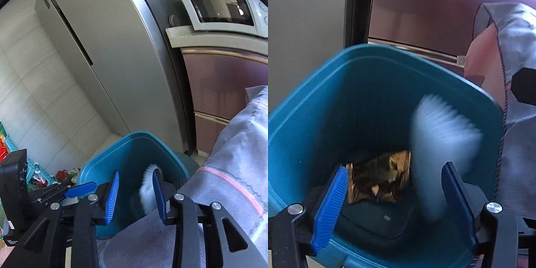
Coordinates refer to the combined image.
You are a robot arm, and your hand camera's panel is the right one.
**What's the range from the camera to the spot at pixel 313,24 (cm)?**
43.8 cm

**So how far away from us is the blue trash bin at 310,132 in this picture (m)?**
0.190 m

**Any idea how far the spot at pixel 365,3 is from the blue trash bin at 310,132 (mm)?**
455 mm

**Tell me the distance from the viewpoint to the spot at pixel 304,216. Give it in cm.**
7.1 cm

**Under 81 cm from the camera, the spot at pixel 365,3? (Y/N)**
Y

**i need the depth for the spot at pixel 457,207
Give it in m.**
0.088 m

